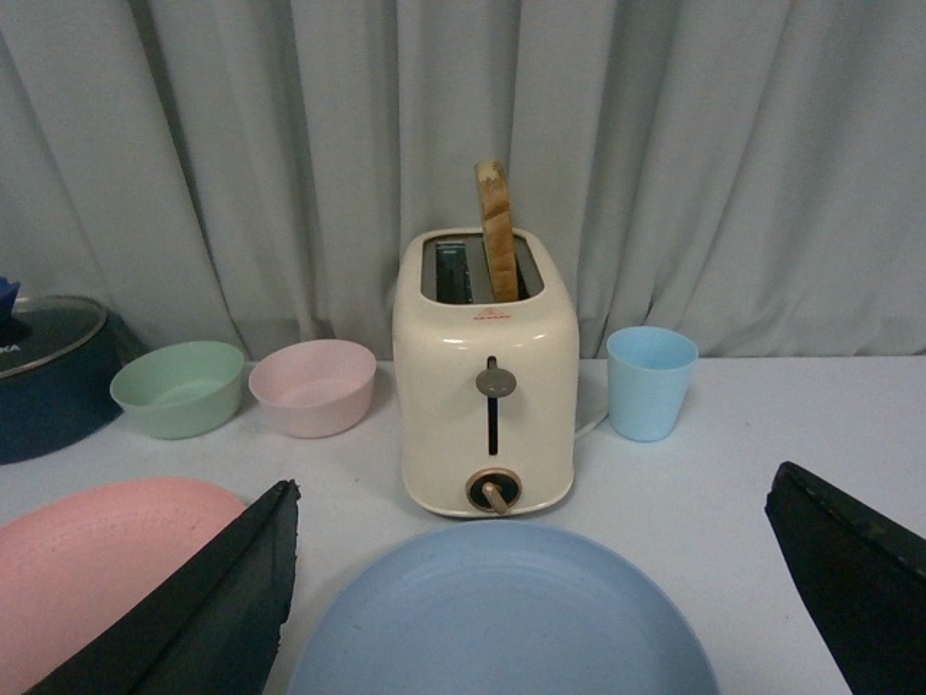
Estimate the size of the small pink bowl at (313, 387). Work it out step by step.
True size ≈ 10.7 cm
Endpoints: (254, 394), (372, 384)
Size in the image = √((372 − 254)² + (394 − 384)²) = 118 px
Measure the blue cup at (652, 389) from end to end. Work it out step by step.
True size ≈ 9.9 cm
Endpoints: (652, 326), (652, 440)
Size in the image = 440 − 326 = 114 px
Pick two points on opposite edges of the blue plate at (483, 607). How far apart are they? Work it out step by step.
True size ≈ 19.8 cm
Endpoints: (330, 607), (674, 607)
Size in the image = 674 − 330 = 344 px
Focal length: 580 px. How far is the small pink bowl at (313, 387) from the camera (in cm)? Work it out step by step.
Distance from the camera = focal length × true size ÷ size in the image = 580 × 10.7 ÷ 118 = 52.6 cm
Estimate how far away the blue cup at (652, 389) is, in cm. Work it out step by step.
Distance from the camera = focal length × true size ÷ size in the image = 580 × 9.9 ÷ 114 = 50.4 cm
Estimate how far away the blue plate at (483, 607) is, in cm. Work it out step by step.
Distance from the camera = focal length × true size ÷ size in the image = 580 × 19.8 ÷ 344 = 33.4 cm
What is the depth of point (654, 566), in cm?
38.5
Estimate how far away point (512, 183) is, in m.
0.487
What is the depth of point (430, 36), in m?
0.425
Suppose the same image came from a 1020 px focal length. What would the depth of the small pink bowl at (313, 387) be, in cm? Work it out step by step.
Distance from the camera = focal length × true size ÷ size in the image = 1020 × 10.7 ÷ 118 = 92.5 cm
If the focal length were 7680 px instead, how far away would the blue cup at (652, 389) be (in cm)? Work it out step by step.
Distance from the camera = focal length × true size ÷ size in the image = 7680 × 9.9 ÷ 114 = 666.9 cm
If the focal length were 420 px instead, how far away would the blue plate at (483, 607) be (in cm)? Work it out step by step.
Distance from the camera = focal length × true size ÷ size in the image = 420 × 19.8 ÷ 344 = 24.2 cm
